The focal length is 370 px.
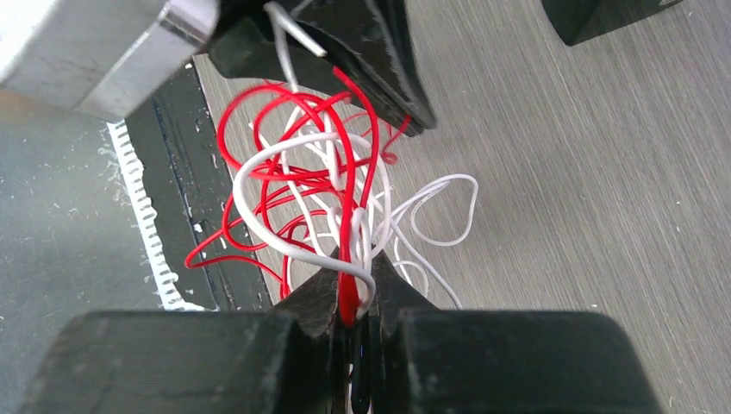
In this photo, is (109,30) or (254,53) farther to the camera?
(254,53)

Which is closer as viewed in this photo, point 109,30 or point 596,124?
point 109,30

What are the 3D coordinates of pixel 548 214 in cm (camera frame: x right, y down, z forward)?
(15.9, 0.5, 32.7)

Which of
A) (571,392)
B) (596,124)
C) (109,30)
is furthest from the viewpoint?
(596,124)

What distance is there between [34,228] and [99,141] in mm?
144

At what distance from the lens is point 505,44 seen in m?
0.333

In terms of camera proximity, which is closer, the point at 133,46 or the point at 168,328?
the point at 168,328

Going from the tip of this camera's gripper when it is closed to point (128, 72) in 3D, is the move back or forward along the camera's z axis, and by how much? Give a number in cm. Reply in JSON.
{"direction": "back", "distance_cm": 7.1}

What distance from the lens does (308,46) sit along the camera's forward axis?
13.0 centimetres

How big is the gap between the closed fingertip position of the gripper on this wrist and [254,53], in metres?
0.080

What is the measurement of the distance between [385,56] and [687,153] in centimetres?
29.6

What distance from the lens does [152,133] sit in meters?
0.413

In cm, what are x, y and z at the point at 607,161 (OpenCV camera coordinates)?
(20.5, -4.0, 31.6)

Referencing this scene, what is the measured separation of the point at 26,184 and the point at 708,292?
72.3cm

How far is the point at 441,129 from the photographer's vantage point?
346mm

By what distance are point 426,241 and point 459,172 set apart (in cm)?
7.2

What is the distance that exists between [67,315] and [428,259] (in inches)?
17.25

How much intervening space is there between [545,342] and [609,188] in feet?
1.123

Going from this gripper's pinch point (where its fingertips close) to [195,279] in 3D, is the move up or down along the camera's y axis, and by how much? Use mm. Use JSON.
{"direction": "down", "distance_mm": 61}

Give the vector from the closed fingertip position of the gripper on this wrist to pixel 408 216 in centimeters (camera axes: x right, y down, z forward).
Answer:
(4.2, -0.9, 20.6)

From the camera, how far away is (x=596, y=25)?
29.6 centimetres

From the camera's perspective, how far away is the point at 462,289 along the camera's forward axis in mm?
345

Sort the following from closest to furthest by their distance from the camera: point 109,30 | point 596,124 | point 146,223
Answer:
1. point 109,30
2. point 596,124
3. point 146,223

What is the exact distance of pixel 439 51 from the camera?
1.134ft

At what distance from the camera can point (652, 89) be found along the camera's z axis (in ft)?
1.008

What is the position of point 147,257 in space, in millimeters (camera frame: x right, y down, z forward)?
(-248, 55, 418)

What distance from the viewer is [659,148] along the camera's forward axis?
307 millimetres
